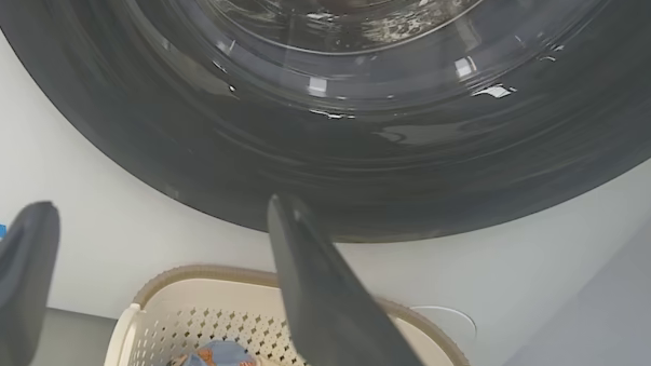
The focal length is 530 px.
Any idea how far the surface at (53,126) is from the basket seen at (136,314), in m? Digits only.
0.159

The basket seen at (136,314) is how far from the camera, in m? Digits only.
0.398

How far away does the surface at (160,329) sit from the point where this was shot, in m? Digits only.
0.459

